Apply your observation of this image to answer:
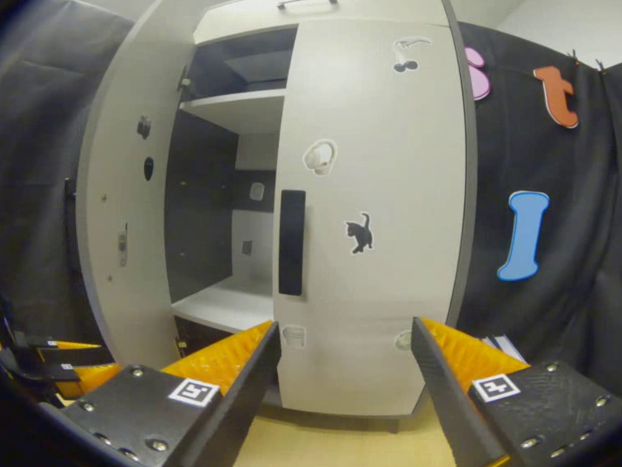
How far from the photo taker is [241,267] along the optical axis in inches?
29.39

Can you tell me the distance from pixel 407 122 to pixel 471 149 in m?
0.098

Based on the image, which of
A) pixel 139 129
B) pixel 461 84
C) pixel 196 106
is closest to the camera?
pixel 461 84

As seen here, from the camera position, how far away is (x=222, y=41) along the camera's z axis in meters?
0.378

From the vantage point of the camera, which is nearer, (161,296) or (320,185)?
(320,185)

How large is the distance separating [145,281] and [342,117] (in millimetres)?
441

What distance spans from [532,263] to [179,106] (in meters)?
1.022

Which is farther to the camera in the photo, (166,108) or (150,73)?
(166,108)

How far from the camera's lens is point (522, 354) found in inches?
25.40

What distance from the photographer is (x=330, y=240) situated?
0.351 meters

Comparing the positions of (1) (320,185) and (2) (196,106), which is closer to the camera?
(1) (320,185)

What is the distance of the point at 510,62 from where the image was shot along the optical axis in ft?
1.588

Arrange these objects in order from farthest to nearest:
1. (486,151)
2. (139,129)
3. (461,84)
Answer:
1. (486,151)
2. (139,129)
3. (461,84)

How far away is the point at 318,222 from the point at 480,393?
304 millimetres

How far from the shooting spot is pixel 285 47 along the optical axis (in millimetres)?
413

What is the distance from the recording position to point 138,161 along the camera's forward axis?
351 mm

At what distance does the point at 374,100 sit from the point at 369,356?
1.405 ft

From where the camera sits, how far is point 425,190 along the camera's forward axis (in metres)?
0.313

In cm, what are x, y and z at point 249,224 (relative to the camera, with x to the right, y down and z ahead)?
(-17.1, -2.5, 71.7)

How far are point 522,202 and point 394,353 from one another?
23.63 inches

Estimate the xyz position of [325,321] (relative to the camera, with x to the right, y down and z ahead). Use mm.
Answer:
(19, 148, 372)

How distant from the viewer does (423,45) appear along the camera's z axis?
0.278m

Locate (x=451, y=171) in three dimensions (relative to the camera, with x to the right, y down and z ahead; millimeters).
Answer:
(182, -90, 302)
